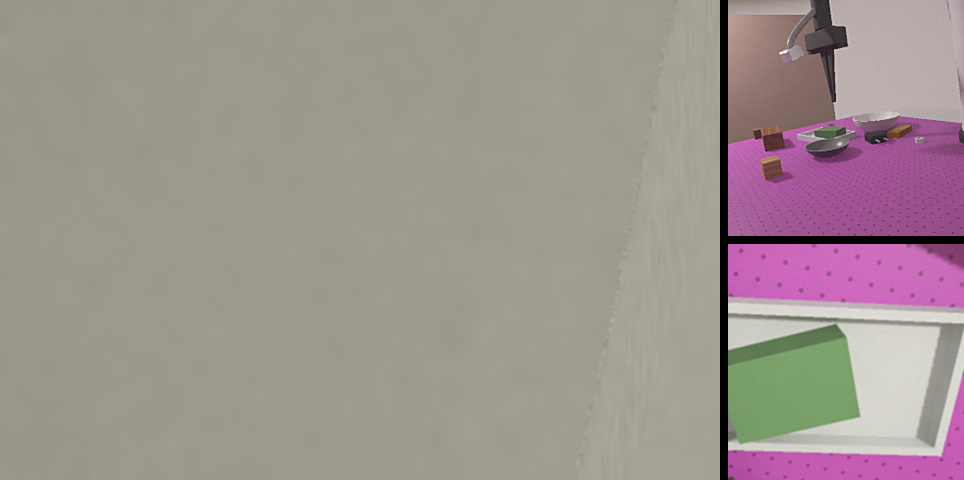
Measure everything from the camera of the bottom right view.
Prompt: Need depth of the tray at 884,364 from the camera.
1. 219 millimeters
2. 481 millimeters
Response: 1. 219 millimeters

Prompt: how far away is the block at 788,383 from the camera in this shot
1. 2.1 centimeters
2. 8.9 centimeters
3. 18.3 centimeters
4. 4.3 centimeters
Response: 3. 18.3 centimeters

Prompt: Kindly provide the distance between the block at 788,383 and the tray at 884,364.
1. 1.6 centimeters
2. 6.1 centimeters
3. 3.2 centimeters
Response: 2. 6.1 centimeters

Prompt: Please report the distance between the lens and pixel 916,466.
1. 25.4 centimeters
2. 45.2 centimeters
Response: 1. 25.4 centimeters

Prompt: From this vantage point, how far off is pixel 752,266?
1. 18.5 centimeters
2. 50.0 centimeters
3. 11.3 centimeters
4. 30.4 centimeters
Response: 1. 18.5 centimeters

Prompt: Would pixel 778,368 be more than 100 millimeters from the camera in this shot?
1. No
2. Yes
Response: 2. Yes

